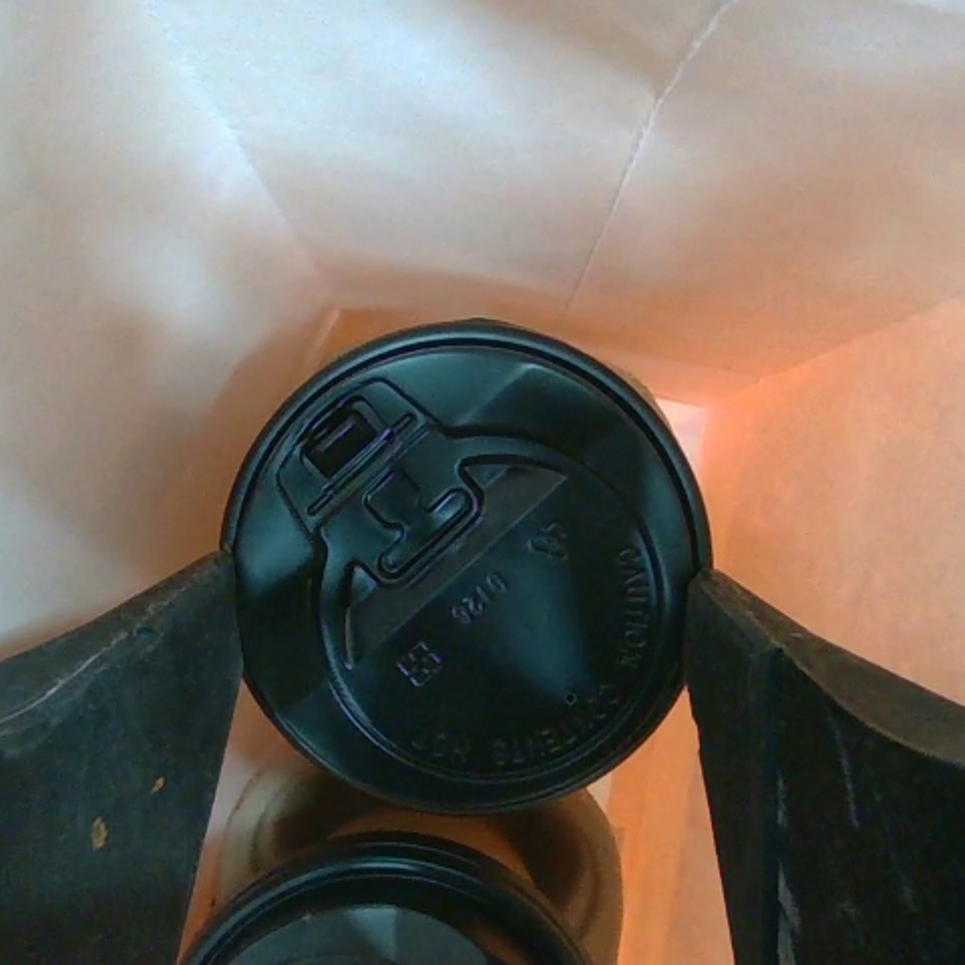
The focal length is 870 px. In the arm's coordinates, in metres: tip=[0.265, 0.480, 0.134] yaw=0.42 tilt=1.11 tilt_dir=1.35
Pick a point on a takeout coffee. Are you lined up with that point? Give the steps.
Takeout coffee: at (465, 531)
Where the gripper would land if it went straight down: (463, 581)
Offset right in the picture ≈ -0.005 m
Offset up in the picture ≈ 0.009 m
Picture right, in the arm's axes = (cos(yaw), sin(yaw)) = (cos(0.42), sin(0.42)) = (0.913, 0.408)
Picture up, in the arm's axes = (-sin(yaw), cos(yaw)) = (-0.408, 0.913)
Move = offset right × picture right + offset up × picture up = -0.005 × (0.913, 0.408) + 0.009 × (-0.408, 0.913) = (-0.008, 0.006) m
Goal = tip + move = (0.265, 0.480) + (-0.008, 0.006) = (0.257, 0.486) m
Length of the move = √((-0.008)² + 0.006²) = 0.010 m
Lined up (within 0.02 m)? 0.010 < 0.02, so yes
